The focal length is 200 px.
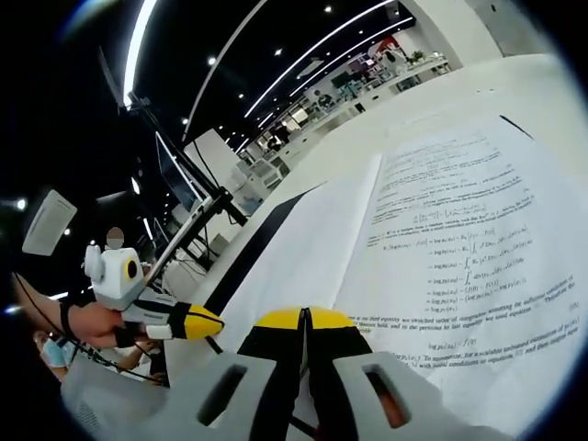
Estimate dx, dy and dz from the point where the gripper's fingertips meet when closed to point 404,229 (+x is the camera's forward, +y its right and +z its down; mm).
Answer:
(2, 71, -59)

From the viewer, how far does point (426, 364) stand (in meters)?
0.054

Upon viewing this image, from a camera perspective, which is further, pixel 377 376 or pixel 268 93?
pixel 268 93

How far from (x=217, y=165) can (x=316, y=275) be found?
180.82 inches

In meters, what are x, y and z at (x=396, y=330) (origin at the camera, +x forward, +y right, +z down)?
(0.079, 0.048, 0.053)

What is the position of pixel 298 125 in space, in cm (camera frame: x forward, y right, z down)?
(507.2, -9.5, -286.4)

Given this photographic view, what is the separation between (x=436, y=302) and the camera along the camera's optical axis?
0.073m

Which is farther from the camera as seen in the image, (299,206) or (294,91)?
(294,91)

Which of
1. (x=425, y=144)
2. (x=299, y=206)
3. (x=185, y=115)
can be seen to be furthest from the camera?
(x=185, y=115)

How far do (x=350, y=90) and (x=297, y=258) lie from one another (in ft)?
19.487

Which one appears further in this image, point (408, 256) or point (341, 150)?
point (341, 150)

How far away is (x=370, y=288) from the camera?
0.111 m

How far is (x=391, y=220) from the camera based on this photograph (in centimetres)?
14.5

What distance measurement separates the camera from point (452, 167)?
13.0 cm

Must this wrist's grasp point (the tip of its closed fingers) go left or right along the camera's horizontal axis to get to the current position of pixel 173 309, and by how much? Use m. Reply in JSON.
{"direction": "left", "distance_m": 0.165}

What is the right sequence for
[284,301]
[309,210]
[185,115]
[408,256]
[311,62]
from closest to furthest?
1. [408,256]
2. [284,301]
3. [309,210]
4. [185,115]
5. [311,62]

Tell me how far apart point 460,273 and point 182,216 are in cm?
603.8

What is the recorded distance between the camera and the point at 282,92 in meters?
4.879

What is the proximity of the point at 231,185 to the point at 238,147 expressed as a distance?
1.737 meters

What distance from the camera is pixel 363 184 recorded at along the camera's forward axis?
0.229 metres

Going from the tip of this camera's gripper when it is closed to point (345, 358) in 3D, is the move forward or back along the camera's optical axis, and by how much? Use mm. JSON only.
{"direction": "back", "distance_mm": 66}

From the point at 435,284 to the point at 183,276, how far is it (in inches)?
69.26

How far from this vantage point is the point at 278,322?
0.089m

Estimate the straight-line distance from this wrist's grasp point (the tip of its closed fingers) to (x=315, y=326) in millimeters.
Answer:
42

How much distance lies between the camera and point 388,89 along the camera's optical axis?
1574mm

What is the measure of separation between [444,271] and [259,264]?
0.778ft

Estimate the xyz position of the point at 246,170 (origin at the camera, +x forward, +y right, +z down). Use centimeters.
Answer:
(355.2, -105.7, -105.6)
